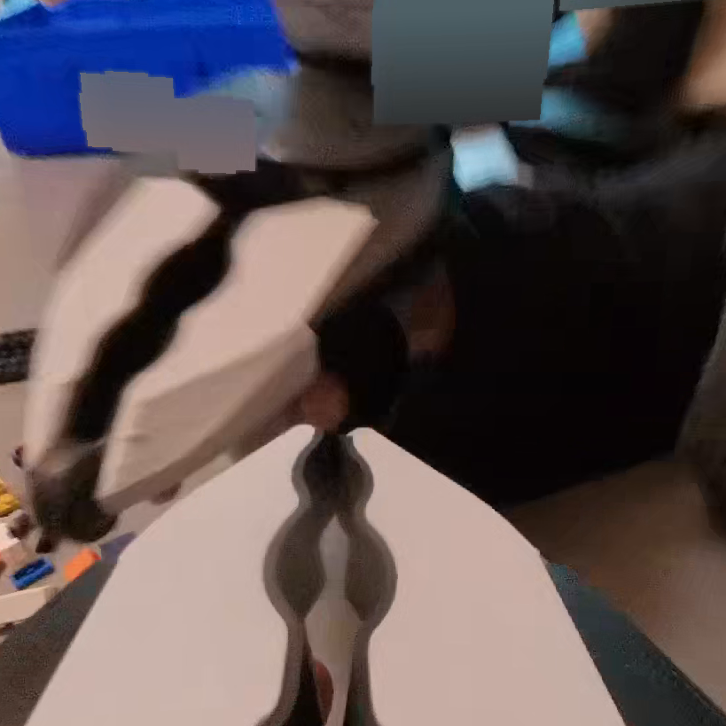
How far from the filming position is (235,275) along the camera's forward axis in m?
0.171

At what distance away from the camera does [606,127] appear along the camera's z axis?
630 millimetres

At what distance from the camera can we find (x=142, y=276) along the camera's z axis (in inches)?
6.80

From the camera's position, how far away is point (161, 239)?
18.2 centimetres

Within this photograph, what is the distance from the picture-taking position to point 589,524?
29.8 centimetres

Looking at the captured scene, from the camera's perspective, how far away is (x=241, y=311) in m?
0.161

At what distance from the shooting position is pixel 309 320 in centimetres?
15.8

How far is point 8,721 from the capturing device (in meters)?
0.065
